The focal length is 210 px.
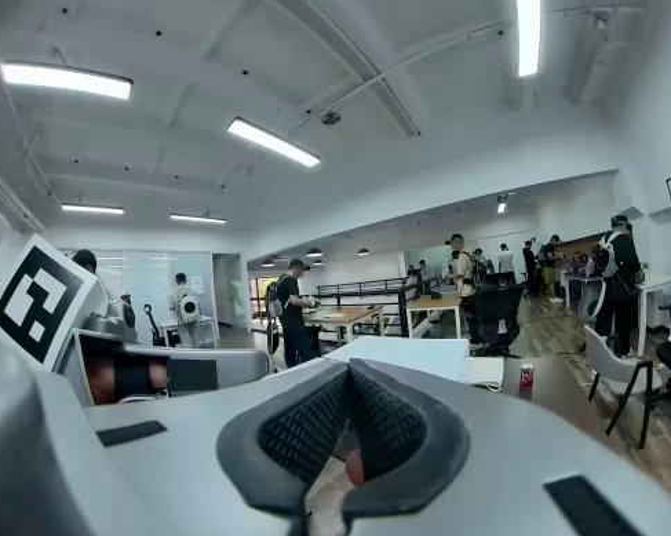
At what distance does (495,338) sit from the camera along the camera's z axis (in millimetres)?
1806

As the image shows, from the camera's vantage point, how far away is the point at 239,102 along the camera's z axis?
7.081 ft

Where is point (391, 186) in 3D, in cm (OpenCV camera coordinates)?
(90.5, -131.8, 313.3)

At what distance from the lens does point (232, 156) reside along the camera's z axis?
10.746 ft

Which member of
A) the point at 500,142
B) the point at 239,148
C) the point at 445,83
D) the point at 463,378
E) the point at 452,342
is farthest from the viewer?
the point at 239,148

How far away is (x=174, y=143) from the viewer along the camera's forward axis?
8.604 feet

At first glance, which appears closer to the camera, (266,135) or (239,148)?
(266,135)

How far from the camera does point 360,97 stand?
7.189ft

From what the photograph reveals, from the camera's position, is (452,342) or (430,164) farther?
(430,164)

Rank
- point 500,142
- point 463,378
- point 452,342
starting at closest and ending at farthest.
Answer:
point 463,378 → point 452,342 → point 500,142

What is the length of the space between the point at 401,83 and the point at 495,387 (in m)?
2.904

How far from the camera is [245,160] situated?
3.467m

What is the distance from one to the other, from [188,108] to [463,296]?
15.022ft

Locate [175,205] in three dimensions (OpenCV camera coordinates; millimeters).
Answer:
(-4085, -1518, 4488)

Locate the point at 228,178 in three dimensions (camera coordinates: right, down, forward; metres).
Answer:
(-2.285, -1.853, 3.927)

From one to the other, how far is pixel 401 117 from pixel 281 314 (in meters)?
3.146

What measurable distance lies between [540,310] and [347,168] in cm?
494.9

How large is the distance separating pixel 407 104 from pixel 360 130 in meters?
0.897

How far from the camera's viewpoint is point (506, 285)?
1696 mm

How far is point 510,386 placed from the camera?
0.605m

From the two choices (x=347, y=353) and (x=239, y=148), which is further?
(x=239, y=148)

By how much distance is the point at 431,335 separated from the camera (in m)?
3.399

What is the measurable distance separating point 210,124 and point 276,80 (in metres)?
1.250
